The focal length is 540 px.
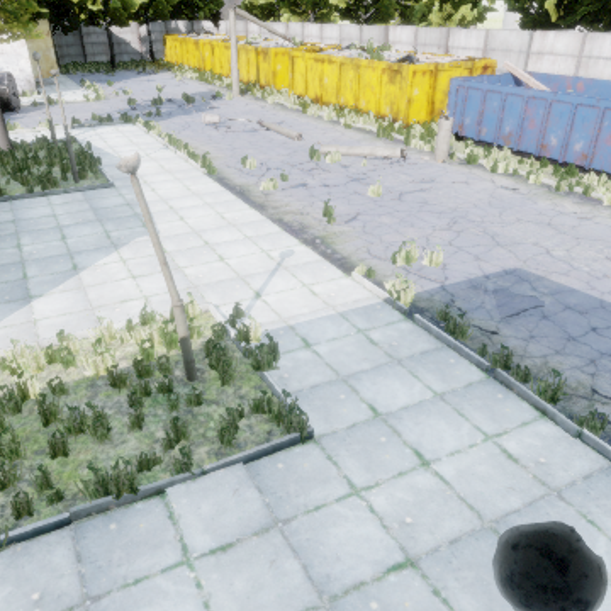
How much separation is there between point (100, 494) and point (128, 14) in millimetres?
53978

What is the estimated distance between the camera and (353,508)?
596cm

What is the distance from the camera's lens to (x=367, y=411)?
7451 mm

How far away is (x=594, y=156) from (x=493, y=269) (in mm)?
8913

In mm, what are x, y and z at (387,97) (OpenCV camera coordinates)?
(3764, -9563, 25769)

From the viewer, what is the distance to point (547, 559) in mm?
1815

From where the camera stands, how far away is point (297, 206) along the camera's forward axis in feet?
50.4

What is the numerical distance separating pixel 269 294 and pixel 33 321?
4318 millimetres

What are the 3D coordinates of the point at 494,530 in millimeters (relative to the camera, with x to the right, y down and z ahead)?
(1996, 2393, 5742)

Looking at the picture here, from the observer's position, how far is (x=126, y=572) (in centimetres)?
519

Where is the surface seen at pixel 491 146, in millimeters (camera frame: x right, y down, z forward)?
(6490, -5522, 19622)

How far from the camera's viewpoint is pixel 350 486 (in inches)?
246

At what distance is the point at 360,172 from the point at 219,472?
1407 cm

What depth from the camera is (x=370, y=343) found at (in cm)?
900

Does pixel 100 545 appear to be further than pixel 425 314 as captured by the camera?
No

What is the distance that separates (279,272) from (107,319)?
364 centimetres

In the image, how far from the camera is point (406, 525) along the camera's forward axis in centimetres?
577

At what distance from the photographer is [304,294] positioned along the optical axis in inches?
416

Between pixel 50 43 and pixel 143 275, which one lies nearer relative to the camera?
pixel 143 275

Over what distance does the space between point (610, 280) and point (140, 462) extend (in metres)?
9.72

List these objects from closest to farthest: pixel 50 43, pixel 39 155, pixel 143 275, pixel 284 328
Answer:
pixel 284 328 → pixel 143 275 → pixel 39 155 → pixel 50 43

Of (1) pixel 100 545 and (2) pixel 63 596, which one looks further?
(1) pixel 100 545

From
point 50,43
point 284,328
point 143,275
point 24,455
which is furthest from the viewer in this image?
point 50,43
